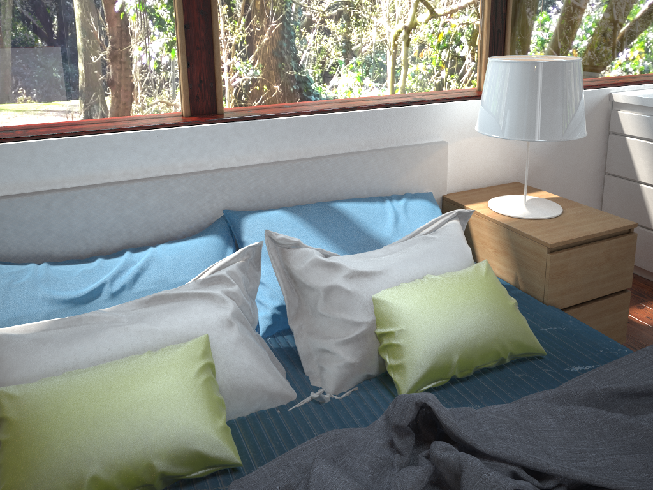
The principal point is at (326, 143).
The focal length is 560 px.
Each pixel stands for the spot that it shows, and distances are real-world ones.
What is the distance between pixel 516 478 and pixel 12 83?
1.74 meters

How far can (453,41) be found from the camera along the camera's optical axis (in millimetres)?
2460

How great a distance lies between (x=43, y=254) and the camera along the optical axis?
1.74 metres

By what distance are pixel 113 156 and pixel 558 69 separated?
1.53 meters

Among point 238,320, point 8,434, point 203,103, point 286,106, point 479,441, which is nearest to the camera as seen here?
point 479,441

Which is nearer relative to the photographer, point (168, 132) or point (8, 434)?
point (8, 434)

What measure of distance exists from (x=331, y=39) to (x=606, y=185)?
1.65m

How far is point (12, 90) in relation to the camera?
5.83ft

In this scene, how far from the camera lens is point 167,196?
187 centimetres

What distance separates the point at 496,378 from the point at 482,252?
72 centimetres

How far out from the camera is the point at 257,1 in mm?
2057

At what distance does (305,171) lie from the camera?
2074 mm

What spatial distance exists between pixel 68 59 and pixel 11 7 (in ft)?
0.72

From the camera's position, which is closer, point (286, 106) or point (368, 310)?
point (368, 310)

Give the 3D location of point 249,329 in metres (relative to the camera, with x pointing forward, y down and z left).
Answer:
(1.52, 0.51, 0.21)

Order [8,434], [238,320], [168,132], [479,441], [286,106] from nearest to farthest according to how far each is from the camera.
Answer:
[479,441]
[8,434]
[238,320]
[168,132]
[286,106]

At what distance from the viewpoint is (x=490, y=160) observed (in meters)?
2.50

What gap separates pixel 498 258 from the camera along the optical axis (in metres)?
2.09

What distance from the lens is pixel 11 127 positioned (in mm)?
1795

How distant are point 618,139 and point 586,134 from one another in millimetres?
847

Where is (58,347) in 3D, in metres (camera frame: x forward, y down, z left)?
(1.31, 0.48, 0.63)

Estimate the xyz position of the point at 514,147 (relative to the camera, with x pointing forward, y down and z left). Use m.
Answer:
(2.54, 0.01, -0.86)

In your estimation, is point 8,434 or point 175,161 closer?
point 8,434
